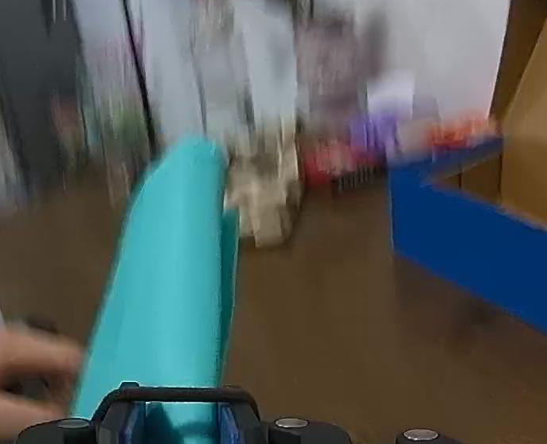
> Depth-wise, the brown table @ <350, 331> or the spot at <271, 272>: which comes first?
the brown table @ <350, 331>
